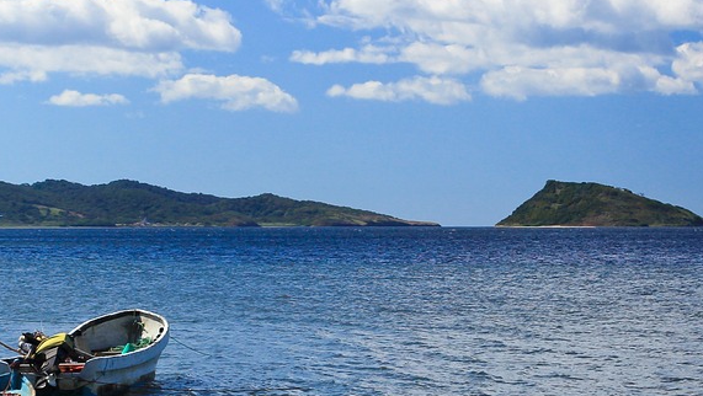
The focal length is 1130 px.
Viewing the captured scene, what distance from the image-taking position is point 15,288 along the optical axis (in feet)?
236

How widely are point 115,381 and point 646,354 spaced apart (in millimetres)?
17491

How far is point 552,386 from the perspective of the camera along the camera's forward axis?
30.2 meters

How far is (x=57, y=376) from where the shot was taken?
91.9 feet

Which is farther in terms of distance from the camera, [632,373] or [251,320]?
[251,320]

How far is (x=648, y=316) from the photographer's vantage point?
51.0m

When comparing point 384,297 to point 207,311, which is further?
point 384,297

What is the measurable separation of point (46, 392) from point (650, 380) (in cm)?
1598

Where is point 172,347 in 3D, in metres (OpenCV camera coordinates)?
(-6.15, 5.14, 39.09)

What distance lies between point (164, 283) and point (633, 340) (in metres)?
41.2

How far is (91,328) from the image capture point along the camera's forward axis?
33.5 m

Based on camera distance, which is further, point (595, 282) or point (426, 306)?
point (595, 282)

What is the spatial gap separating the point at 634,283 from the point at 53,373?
54840 mm

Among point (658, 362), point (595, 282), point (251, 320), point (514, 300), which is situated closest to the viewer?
point (658, 362)

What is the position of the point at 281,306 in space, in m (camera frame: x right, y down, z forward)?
(-3.47, 5.37, 56.10)

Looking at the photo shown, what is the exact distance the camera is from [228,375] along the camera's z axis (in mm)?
32604

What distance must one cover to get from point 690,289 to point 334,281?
23208mm

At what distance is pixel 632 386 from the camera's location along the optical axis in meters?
30.3

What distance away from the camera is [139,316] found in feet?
114

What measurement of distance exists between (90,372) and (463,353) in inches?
541

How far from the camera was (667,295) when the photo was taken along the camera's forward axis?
6474 cm

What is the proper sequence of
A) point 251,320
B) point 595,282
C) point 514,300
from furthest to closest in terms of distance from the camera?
point 595,282, point 514,300, point 251,320

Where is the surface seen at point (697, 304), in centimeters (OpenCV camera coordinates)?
(1751, 538, 5846)
